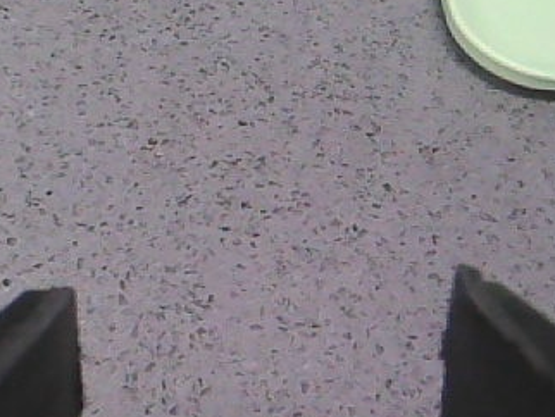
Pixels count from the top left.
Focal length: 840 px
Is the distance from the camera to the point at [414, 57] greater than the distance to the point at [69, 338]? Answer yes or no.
yes

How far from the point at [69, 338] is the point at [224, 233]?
14.6 centimetres

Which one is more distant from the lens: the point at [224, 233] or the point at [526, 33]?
the point at [526, 33]

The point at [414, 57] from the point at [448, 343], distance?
21.2 centimetres

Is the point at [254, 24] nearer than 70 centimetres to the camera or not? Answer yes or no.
yes

